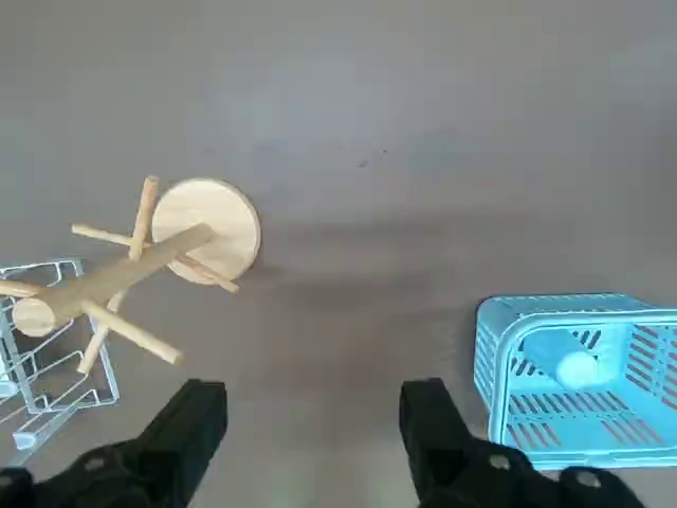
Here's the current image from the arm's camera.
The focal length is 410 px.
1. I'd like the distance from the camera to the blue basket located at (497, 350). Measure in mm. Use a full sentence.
From the lens, the blue basket located at (497, 350) is about 473 mm away.
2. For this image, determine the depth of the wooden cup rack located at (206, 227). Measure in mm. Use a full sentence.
The depth of the wooden cup rack located at (206, 227) is 565 mm.
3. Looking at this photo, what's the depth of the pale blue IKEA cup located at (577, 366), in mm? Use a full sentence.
The estimated depth of the pale blue IKEA cup located at (577, 366) from the camera is 543 mm.
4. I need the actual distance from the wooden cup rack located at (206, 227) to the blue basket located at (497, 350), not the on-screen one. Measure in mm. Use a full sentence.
The 3D distance between the wooden cup rack located at (206, 227) and the blue basket located at (497, 350) comes to 408 mm.
